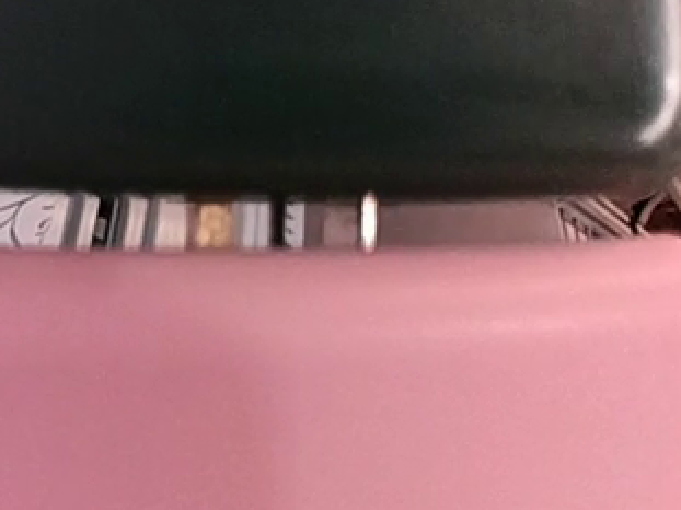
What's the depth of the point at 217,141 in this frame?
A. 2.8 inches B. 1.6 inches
B. 1.6 inches
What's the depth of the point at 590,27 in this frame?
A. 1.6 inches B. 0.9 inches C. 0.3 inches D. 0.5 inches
A. 1.6 inches
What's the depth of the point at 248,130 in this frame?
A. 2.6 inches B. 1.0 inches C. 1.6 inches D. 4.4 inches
C. 1.6 inches
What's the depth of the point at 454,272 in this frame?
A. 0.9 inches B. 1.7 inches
B. 1.7 inches
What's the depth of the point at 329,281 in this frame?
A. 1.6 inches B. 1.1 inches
A. 1.6 inches
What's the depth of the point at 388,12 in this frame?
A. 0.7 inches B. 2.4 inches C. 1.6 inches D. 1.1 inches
C. 1.6 inches
